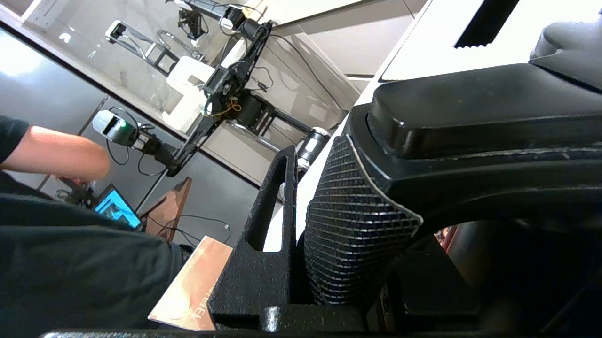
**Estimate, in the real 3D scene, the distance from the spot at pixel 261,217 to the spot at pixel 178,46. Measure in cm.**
190.7 cm

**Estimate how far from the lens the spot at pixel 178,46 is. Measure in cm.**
171.9 cm

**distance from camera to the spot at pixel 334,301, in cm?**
7.1 cm

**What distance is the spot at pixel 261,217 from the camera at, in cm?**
9.6 cm

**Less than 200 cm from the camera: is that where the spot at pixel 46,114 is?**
yes

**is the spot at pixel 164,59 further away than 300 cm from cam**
no

